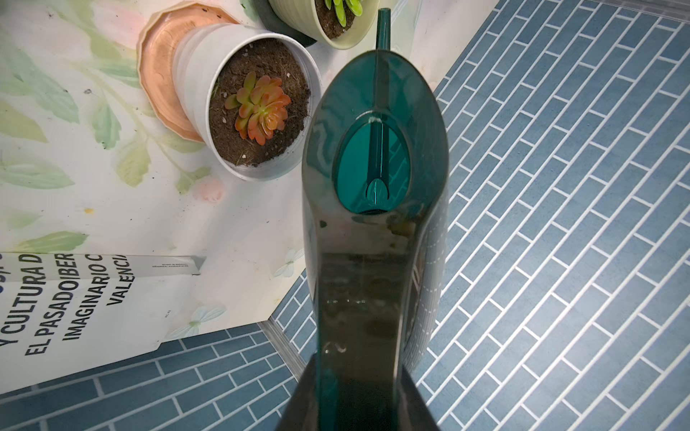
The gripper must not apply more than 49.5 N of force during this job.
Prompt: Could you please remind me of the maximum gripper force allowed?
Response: 49.5 N

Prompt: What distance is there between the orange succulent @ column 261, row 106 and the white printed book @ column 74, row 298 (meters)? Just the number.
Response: 0.299

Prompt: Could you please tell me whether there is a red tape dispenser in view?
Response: No, there is no red tape dispenser in view.

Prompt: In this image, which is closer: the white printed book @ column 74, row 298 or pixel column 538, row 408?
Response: white printed book @ column 74, row 298

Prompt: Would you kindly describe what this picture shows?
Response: A glossy dark teal container with a spout is held in front of the camera, with potted plants and a white printed item on a leaf-patterned surface beside blue brick-style tiles.

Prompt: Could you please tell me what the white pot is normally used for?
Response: It is normally used for holding soil and growing a plant.

